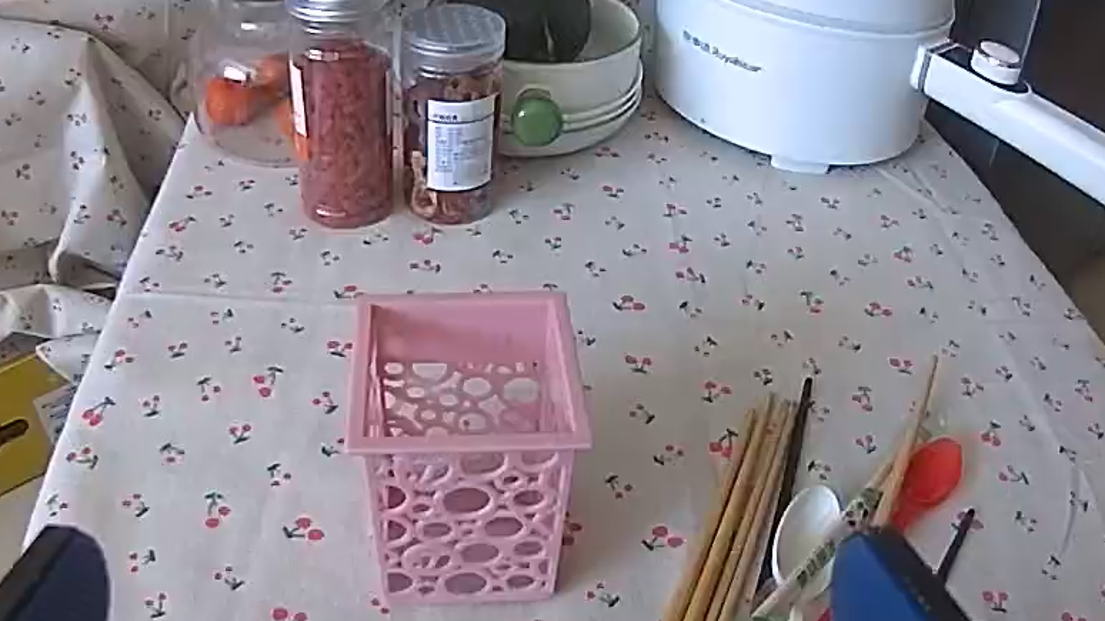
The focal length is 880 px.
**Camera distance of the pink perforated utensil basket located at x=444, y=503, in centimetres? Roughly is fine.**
Looks like 29 centimetres.

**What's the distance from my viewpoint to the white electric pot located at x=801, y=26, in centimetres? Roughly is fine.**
It's about 51 centimetres away.

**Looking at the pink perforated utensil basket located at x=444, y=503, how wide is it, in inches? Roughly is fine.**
Probably around 3 inches.

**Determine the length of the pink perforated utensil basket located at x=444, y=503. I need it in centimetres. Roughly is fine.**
About 12 centimetres.

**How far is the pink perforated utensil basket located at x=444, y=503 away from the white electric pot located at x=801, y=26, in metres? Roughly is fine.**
They're about 0.39 metres apart.

